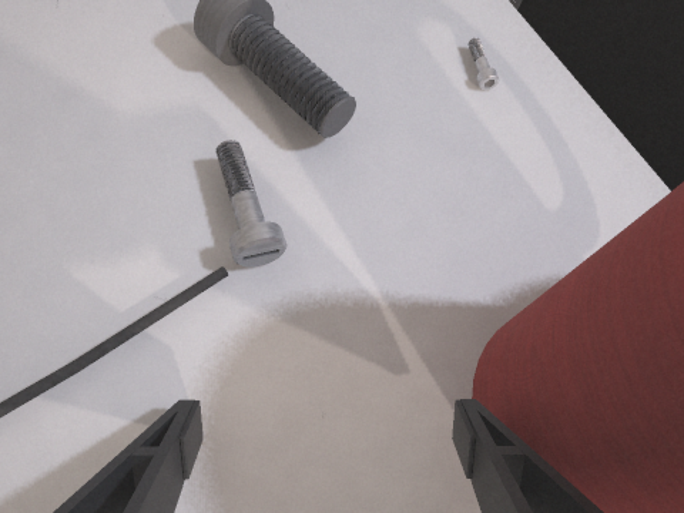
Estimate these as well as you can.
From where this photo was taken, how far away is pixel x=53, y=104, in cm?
20.4 cm.

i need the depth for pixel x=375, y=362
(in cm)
17.8 cm.

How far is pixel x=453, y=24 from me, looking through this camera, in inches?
10.6 in.

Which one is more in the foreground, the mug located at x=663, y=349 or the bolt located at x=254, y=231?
The mug.

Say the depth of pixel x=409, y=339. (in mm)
184 mm.

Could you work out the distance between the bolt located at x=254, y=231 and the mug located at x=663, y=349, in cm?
11.8 cm.

